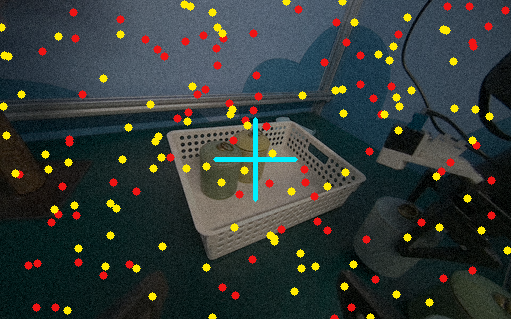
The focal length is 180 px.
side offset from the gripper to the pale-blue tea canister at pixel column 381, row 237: Right by 18 centimeters
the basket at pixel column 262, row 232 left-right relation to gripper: Right
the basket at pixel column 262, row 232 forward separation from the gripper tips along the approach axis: 15 centimeters
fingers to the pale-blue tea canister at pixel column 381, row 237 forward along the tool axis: 12 centimeters
